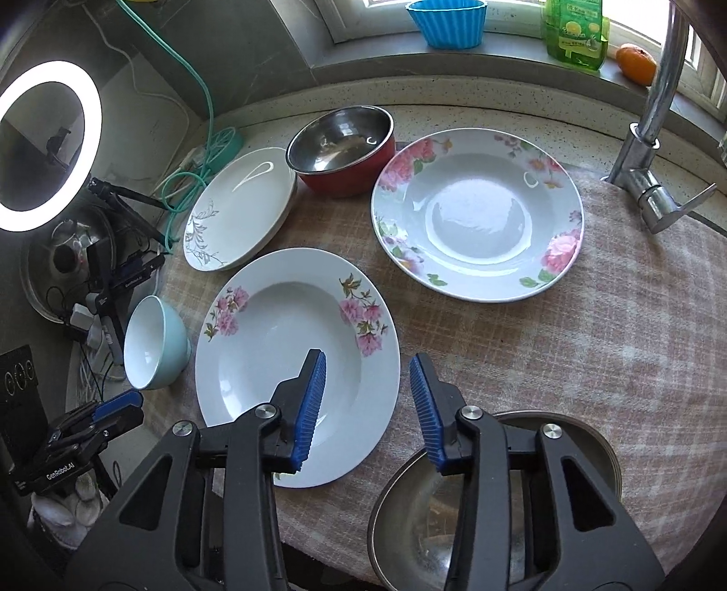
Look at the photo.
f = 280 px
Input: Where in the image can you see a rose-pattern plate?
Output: (477,213)
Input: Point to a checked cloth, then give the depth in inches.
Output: (567,318), 6.9 inches
